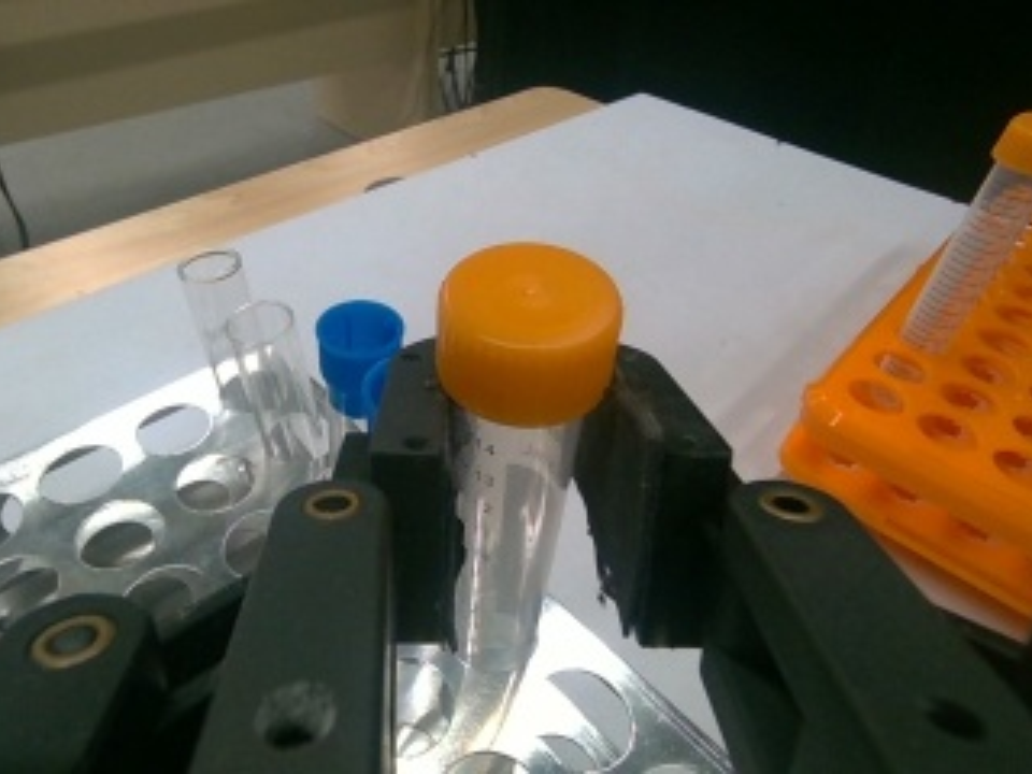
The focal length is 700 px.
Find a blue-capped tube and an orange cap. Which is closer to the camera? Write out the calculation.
Blue-capped tube: at (356, 346), depth: about 12.4 cm
Orange cap: at (530, 330), depth: about 7.9 cm
Depths: 7.9 < 12.4
Closer to the camera: orange cap
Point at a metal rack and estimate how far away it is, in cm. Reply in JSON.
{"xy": [53, 533], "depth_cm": 15.4}
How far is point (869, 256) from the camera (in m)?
0.394
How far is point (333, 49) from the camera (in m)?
1.618
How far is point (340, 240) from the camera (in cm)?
39.6
